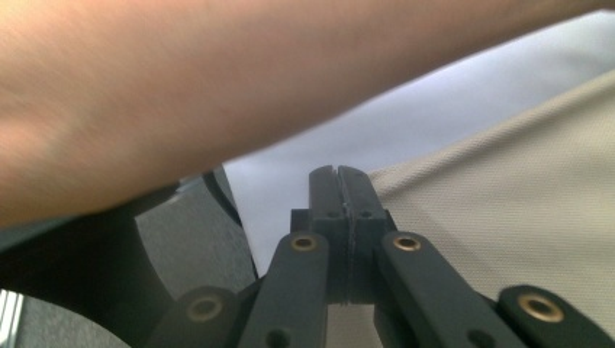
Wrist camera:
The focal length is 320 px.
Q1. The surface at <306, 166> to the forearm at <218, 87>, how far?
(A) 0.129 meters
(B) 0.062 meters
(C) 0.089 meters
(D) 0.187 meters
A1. A

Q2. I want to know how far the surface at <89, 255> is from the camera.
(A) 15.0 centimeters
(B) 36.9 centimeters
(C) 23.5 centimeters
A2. C

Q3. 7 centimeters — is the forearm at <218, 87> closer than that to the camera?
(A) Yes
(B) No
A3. B

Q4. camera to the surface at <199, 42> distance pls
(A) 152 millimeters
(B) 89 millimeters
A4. B

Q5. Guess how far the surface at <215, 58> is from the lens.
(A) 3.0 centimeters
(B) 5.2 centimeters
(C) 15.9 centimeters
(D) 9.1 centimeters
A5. D

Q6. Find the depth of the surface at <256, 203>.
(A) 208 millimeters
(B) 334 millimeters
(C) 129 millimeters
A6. A

